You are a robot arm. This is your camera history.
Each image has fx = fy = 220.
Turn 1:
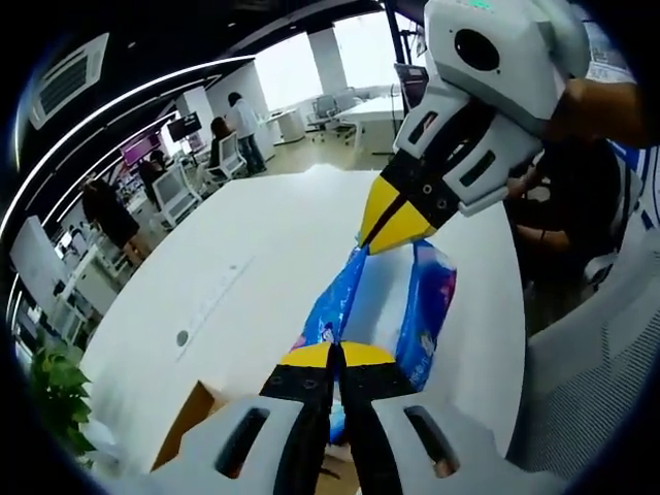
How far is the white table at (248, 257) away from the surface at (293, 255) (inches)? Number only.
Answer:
5.0
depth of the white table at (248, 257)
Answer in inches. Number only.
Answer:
19.7
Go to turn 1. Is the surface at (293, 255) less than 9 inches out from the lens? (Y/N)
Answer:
N
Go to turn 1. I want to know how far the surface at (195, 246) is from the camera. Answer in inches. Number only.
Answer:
24.2
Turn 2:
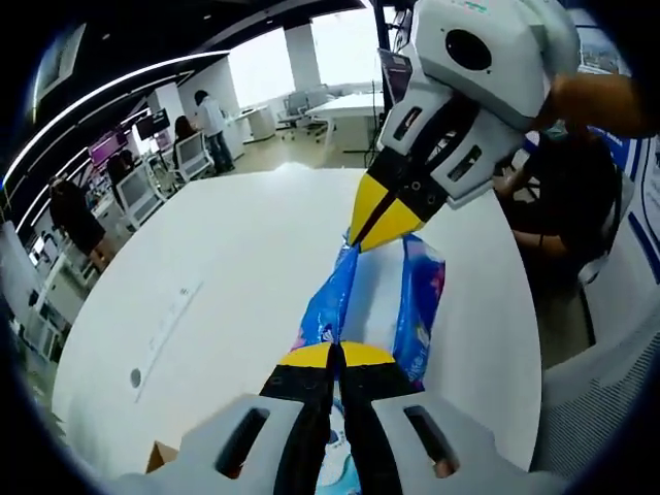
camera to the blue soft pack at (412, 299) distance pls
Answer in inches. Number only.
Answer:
5.2
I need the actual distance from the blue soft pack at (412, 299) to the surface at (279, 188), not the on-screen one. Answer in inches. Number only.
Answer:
20.7
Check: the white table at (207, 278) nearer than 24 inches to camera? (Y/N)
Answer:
Y
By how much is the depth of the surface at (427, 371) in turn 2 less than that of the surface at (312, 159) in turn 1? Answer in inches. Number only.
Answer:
117.1
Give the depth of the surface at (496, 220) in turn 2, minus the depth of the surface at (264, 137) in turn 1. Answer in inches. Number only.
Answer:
-128.6
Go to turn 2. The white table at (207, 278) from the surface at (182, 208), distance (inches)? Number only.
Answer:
17.4
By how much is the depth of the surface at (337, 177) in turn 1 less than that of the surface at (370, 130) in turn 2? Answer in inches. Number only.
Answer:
70.2
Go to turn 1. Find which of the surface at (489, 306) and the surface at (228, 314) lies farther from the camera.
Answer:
surface at (228, 314)
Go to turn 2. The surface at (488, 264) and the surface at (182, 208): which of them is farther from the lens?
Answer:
surface at (182, 208)
